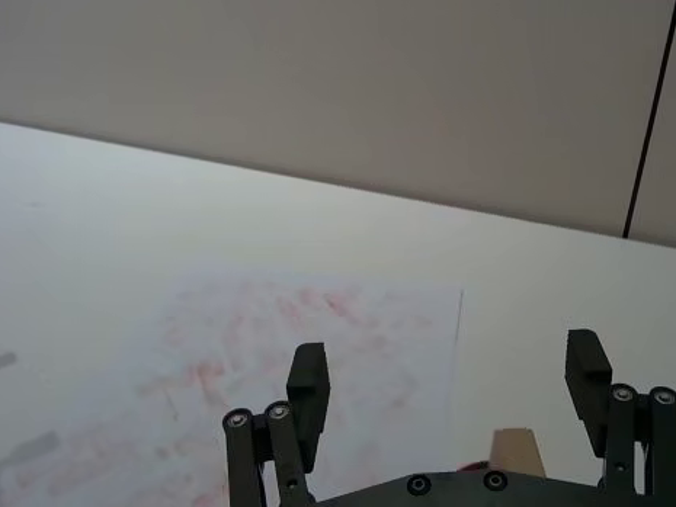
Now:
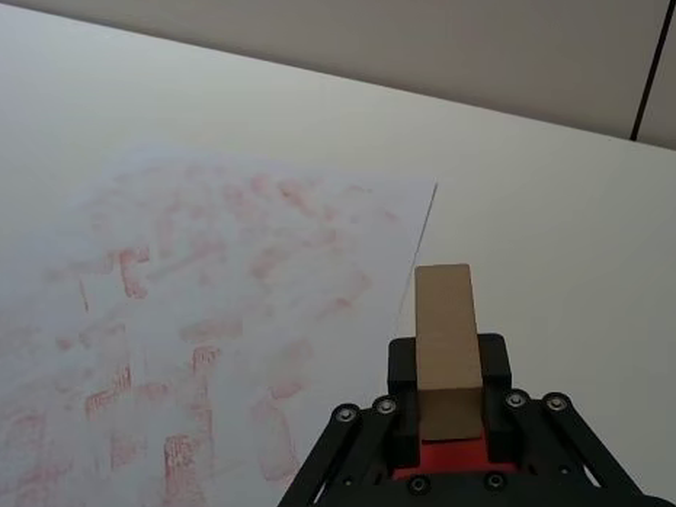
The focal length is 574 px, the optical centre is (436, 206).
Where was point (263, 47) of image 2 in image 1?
[289, 166]
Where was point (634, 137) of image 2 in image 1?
[626, 235]
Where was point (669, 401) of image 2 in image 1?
out of view
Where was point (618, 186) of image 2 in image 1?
[618, 282]
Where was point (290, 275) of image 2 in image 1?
[348, 380]
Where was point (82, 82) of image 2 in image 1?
[132, 207]
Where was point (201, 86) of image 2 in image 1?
[238, 206]
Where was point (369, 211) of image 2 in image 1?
[407, 317]
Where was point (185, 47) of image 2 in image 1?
[217, 168]
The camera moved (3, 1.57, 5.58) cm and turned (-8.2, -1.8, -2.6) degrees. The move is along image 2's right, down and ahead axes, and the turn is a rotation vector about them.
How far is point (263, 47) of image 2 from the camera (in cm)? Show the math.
Same point in image 1: (289, 166)
Lens distortion: small
With the camera's turn undone = (289, 166) rotated by (8.2, 1.8, 2.6) degrees = (309, 76)
Parallax in x = 309 − 263 = 46 px
Pixels from centre = 309 − 436 = -127 px
Depth = (focal length × move right − pixels from centre × move ahead) / parallax = (574 × 3 − (-127) × 5.58) / 46 = (1722 − (-708.66)) / 46 = 2430.66 / 46 = 52.8 cm
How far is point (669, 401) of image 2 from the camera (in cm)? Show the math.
Same point in image 1: out of view, so can't triangulate
Depth ≈ 24.6 cm
